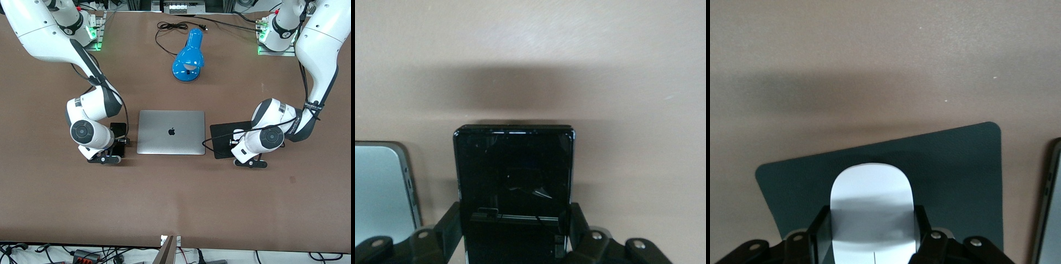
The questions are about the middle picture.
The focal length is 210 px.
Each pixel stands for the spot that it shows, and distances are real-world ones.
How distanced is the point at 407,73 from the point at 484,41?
58mm

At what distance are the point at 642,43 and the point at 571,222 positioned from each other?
0.12 meters

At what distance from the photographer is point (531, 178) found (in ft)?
0.42

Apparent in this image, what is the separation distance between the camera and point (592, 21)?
131 mm

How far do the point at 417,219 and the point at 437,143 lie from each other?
0.07 metres

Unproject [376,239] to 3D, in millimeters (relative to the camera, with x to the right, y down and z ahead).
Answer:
(-76, 53, 105)

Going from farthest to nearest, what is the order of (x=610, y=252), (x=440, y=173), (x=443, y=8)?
(x=440, y=173), (x=443, y=8), (x=610, y=252)

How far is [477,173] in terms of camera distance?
0.13 m

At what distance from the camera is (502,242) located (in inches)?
5.50

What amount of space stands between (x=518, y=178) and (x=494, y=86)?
63 mm

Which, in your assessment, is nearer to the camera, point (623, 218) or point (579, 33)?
point (579, 33)

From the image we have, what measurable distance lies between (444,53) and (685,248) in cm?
24.5

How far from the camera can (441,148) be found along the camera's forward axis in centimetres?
15.9

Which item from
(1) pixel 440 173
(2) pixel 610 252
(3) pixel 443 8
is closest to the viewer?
(2) pixel 610 252

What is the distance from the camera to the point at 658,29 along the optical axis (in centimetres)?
13.1

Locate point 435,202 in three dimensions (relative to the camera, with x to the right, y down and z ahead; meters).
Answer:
(-0.078, 0.058, 0.173)

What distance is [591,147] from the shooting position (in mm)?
155

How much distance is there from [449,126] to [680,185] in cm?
18.0

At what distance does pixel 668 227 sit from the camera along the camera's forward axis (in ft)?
0.57

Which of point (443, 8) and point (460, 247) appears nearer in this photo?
point (443, 8)

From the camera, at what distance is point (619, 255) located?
10.0 centimetres

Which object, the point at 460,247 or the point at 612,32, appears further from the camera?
the point at 460,247

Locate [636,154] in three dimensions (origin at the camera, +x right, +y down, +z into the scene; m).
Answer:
(0.078, 0.017, 0.156)
